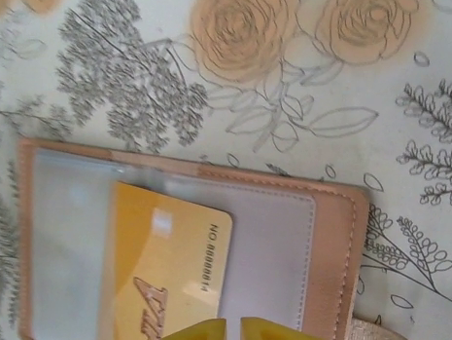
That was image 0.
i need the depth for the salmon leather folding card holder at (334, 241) 118 mm.
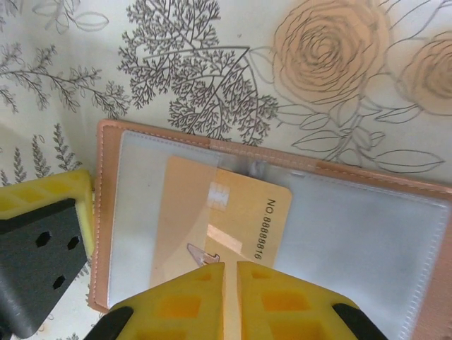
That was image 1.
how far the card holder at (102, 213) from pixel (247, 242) 80 mm.
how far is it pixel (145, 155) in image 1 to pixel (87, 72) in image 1 53 mm.
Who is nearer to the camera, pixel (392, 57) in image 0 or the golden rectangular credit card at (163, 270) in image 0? Pixel (392, 57) in image 0.
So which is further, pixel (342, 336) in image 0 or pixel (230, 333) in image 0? Pixel (230, 333) in image 0.
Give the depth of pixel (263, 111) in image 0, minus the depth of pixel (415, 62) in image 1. 38 mm.
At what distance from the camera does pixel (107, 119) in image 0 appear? 163 mm.
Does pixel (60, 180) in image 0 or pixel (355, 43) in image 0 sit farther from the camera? Pixel (60, 180) in image 0.
